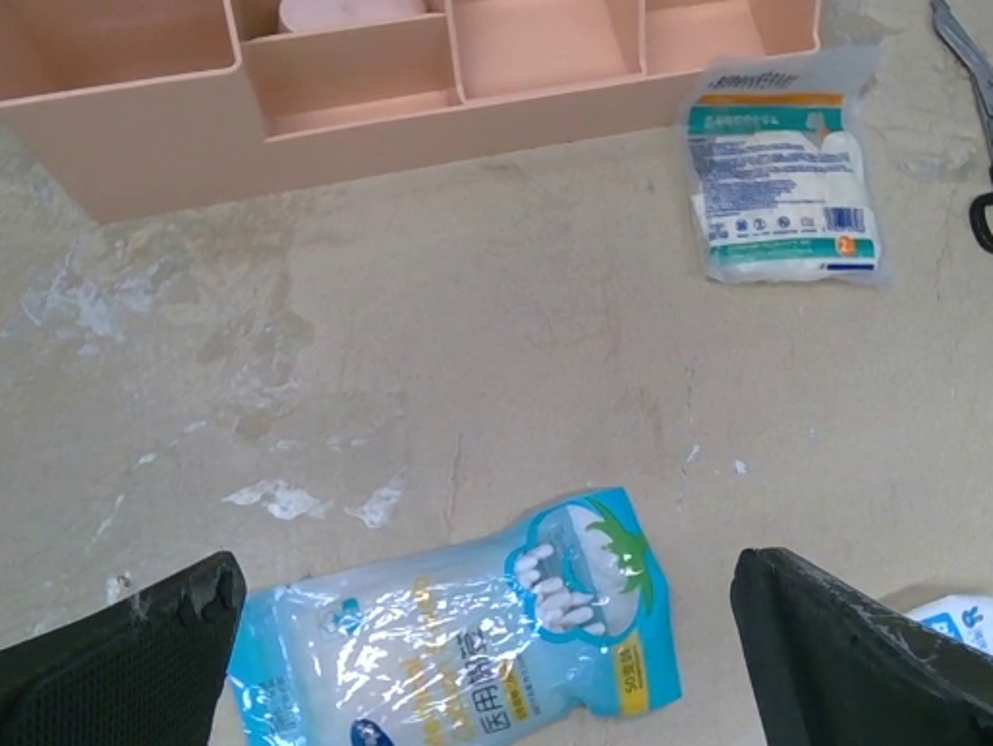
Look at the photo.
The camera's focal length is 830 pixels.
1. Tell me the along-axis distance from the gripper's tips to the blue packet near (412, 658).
Roughly 69 mm
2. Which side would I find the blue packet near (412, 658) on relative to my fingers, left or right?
Left
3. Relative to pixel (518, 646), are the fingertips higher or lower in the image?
Higher
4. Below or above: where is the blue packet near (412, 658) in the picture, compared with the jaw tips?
Below
